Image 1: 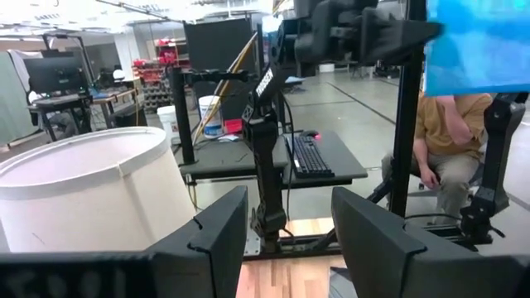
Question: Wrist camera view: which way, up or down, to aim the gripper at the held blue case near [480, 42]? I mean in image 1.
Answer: up

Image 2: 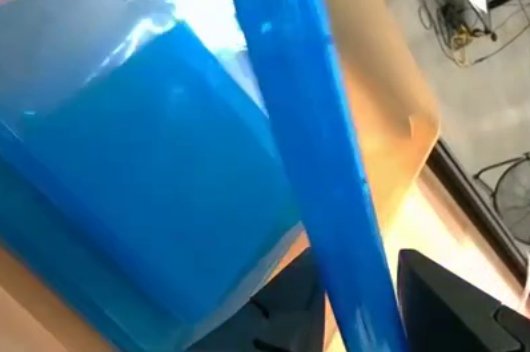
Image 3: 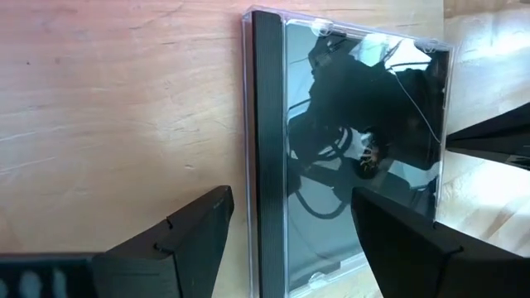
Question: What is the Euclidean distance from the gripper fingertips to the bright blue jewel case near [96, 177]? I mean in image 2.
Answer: roughly 10.3 centimeters

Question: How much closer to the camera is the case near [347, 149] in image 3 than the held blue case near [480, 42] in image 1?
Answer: 11.7 centimeters

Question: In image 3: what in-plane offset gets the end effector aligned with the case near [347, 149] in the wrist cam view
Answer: 3.1 centimeters right, then 1.0 centimeters up

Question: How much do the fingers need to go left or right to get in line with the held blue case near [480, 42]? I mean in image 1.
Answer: 19.2 centimeters right

